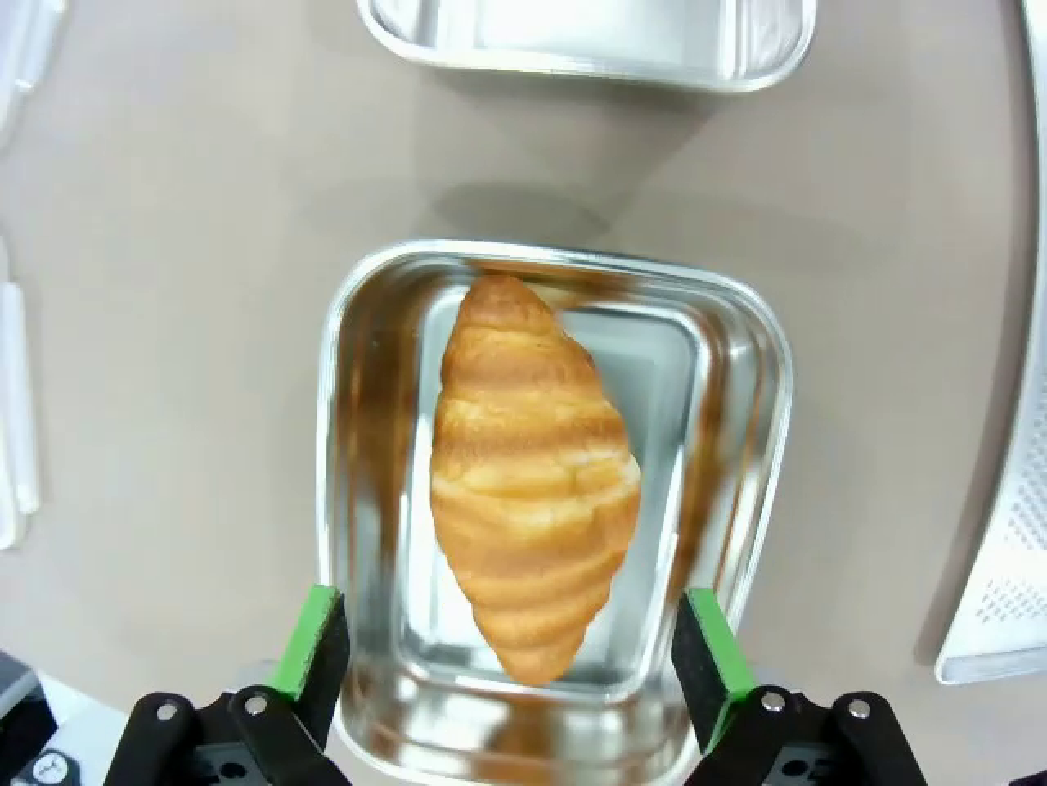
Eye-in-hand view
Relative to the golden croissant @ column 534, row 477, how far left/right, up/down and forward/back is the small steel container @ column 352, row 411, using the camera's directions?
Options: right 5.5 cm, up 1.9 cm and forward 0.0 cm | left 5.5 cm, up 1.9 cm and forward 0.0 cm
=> left 5.5 cm, up 1.9 cm and forward 0.0 cm
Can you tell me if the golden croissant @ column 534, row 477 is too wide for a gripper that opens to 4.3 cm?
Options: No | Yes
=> Yes
